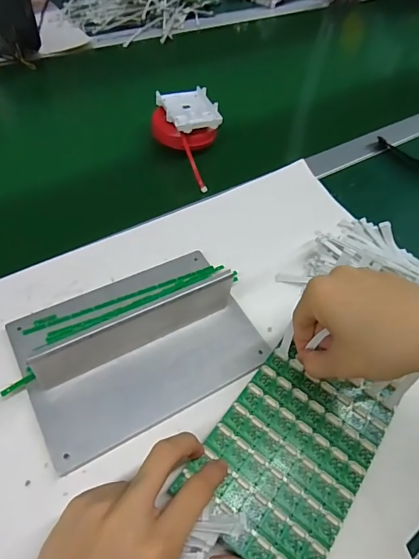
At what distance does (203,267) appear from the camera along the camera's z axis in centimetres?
41.1

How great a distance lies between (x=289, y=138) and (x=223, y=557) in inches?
48.11

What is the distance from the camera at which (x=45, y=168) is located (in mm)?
973

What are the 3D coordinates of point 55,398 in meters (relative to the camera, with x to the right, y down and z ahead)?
(-0.122, 0.094, 0.310)

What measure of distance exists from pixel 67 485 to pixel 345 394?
23.4cm

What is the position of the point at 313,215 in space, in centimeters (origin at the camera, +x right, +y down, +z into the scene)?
(13.1, -8.0, 49.5)

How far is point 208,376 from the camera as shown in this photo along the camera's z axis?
1.139ft

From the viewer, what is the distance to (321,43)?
3.551 feet

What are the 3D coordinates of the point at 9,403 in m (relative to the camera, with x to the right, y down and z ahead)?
(-0.158, 0.098, 0.311)

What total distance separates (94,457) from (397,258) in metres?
0.363

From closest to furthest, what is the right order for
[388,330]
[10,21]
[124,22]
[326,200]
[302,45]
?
[388,330] < [326,200] < [10,21] < [124,22] < [302,45]

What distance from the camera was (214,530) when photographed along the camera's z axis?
0.234 m

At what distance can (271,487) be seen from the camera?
0.290m

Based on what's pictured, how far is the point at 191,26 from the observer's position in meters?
0.794

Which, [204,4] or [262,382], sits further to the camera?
[204,4]

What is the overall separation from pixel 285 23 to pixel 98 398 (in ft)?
3.485

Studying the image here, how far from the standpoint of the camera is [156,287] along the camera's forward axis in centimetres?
38.6

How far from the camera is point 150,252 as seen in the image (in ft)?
1.387

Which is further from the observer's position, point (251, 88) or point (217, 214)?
point (251, 88)

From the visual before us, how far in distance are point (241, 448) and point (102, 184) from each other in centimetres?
91.4

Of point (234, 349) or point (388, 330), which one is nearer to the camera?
point (388, 330)

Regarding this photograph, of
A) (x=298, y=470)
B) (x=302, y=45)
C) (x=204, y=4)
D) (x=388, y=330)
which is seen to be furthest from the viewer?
(x=302, y=45)

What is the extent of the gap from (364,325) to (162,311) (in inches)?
6.20
